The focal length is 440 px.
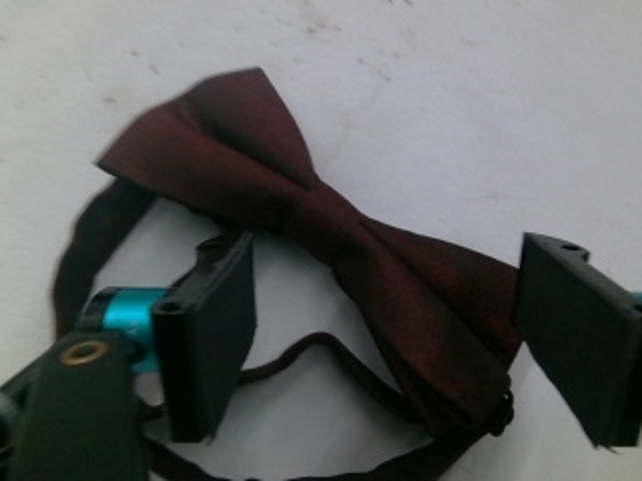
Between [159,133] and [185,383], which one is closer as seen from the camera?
[185,383]

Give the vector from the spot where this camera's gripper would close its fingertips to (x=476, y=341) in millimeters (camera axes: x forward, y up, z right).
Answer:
(-21, -14, 18)

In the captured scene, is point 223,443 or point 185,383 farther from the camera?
point 223,443

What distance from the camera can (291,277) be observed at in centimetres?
12.9

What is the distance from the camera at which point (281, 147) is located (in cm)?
10.5

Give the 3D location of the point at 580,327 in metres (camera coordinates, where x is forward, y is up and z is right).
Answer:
(0.073, -0.015, 0.045)

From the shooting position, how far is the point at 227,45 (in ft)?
0.51

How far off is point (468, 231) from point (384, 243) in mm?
53

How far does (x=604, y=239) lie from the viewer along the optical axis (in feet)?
0.46

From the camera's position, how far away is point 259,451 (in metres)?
0.11

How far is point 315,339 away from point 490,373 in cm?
5.0

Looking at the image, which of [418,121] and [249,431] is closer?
[249,431]

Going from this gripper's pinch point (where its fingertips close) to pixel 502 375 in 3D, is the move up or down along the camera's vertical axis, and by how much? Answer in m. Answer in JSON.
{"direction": "down", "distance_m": 0.021}

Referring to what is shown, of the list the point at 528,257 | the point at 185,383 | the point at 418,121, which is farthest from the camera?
the point at 418,121

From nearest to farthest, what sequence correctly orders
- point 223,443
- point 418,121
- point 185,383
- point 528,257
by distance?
1. point 185,383
2. point 528,257
3. point 223,443
4. point 418,121

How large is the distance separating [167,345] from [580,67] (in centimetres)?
17.7

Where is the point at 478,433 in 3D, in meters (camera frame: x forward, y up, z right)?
(0.115, -0.052, 0.043)

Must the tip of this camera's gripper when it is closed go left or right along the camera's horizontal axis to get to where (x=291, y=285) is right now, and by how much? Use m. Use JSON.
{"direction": "left", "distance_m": 0.024}

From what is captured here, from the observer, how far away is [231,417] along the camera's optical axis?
0.12 metres

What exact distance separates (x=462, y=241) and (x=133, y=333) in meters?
0.10

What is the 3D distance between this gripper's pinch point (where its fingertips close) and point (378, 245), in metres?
0.02

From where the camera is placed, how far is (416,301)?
0.303 ft

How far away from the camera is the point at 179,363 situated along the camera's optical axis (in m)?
0.07

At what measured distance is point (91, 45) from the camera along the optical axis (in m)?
0.15

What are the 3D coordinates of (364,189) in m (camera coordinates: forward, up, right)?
(0.140, 0.016, 0.014)

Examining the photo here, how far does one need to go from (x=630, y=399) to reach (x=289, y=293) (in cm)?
8.6

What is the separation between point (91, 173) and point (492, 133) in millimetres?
133
